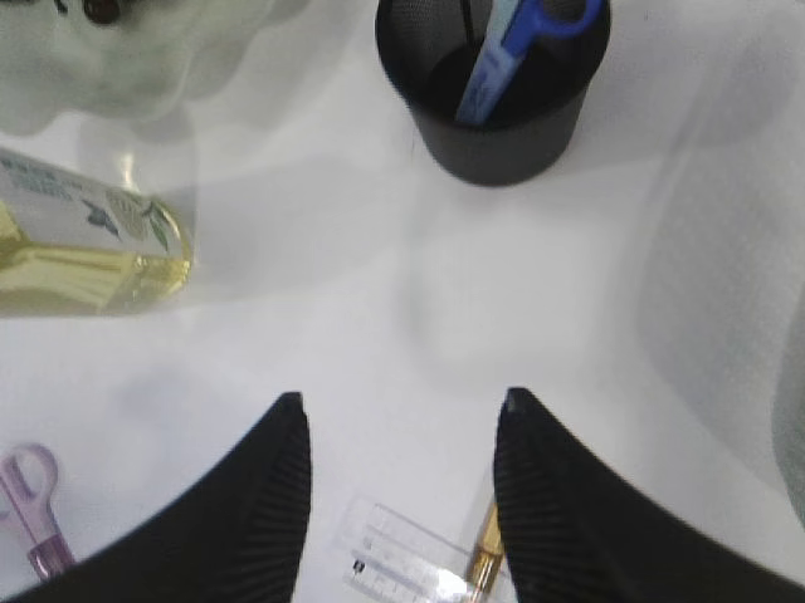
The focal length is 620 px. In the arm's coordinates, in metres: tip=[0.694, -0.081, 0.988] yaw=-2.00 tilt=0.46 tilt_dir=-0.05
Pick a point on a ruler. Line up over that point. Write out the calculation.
Ruler: pixel (395, 562)
Going straight down, the gripper lands at: (459, 326)
Offset right in the picture ≈ -0.032 m
Offset up in the picture ≈ -0.116 m
Picture right, in the arm's axes = (cos(yaw), sin(yaw)) = (cos(-2.00), sin(-2.00)) = (-0.416, -0.909)
Picture up, in the arm's axes = (-sin(yaw), cos(yaw)) = (0.909, -0.416)
Move = offset right × picture right + offset up × picture up = -0.032 × (-0.416, -0.909) + (-0.116) × (0.909, -0.416) = (-0.092, 0.077) m
New position = tip + move = (0.694, -0.081) + (-0.092, 0.077) = (0.602, -0.004) m
Length of the move = √((-0.092)² + 0.077²) = 0.120 m
Already lined up (within 0.02 m)? 0.120 ≥ 0.02, so no
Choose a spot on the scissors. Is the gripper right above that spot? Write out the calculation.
Scissors: pixel (29, 518)
Going straight down, the gripper lands at: (459, 326)
Offset right in the picture ≈ -0.234 m
Offset up in the picture ≈ -0.106 m
Picture right, in the arm's axes = (cos(yaw), sin(yaw)) = (cos(-2.00), sin(-2.00)) = (-0.416, -0.909)
Picture up, in the arm's axes = (-sin(yaw), cos(yaw)) = (0.909, -0.416)
Move = offset right × picture right + offset up × picture up = -0.234 × (-0.416, -0.909) + (-0.106) × (0.909, -0.416) = (0.001, 0.257) m
New position = tip + move = (0.694, -0.081) + (0.001, 0.257) = (0.695, 0.176) m
Length of the move = √(0.001² + 0.257²) = 0.257 m
Lined up (within 0.02 m)? 0.257 ≥ 0.02, so no
